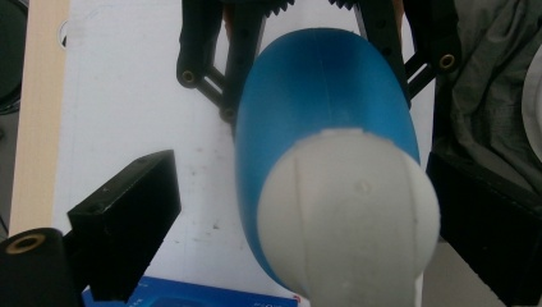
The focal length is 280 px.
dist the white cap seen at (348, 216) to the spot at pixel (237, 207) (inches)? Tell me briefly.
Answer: Approximately 12.8 inches.
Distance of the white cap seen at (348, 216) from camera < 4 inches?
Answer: Yes.
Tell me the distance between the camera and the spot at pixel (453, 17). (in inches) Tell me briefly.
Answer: 3.1 inches.
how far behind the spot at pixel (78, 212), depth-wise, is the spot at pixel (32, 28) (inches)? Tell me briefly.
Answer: Estimated 14.2 inches.
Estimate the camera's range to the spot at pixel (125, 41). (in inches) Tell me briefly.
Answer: 15.3 inches from the camera.
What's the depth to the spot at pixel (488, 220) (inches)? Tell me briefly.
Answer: 3.1 inches from the camera.
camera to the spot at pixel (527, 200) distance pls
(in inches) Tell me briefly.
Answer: Maybe 2.8 inches.
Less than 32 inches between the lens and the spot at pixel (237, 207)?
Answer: Yes.
